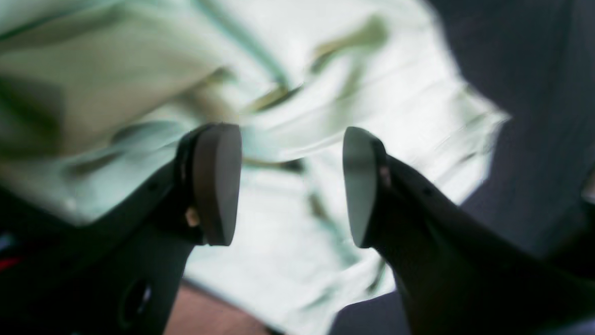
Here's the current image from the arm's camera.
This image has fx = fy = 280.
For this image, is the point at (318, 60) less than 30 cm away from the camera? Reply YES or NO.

YES

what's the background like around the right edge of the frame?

Dark and out of focus

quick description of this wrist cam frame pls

Two black gripper fingers are in front of a blurry, crumpled whitish sheet-like item, with a dark background on the right.

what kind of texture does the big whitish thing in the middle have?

Crumpled, with folds and creases

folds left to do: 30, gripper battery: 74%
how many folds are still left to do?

There are 30 folds left to do.

